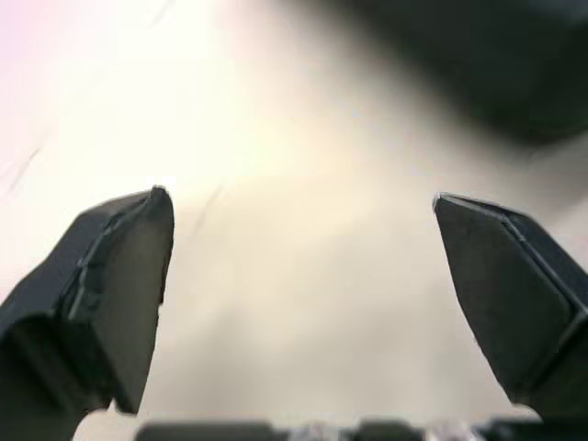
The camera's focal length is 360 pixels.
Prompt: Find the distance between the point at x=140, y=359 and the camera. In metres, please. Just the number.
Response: 0.072

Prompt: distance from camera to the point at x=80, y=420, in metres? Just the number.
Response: 0.064

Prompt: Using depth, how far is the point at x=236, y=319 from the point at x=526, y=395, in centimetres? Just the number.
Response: 7.4

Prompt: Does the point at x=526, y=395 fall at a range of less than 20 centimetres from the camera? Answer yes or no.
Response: Yes

